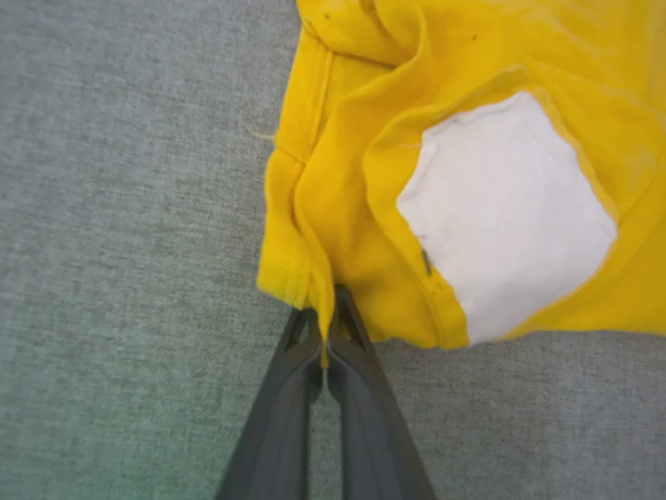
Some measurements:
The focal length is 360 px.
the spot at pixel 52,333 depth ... 8.7 cm
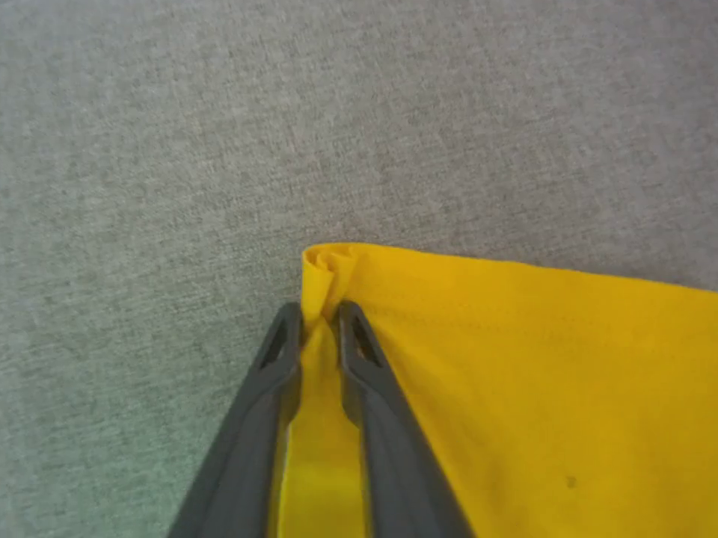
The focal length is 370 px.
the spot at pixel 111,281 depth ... 9.9 cm
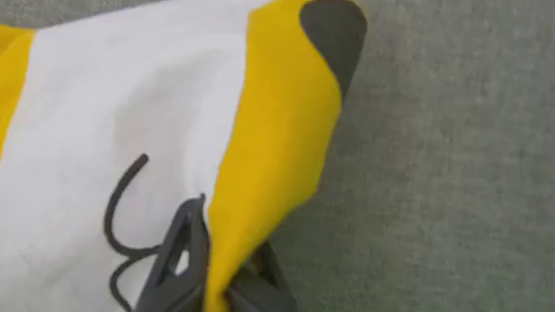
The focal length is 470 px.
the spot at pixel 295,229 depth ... 13.4 cm
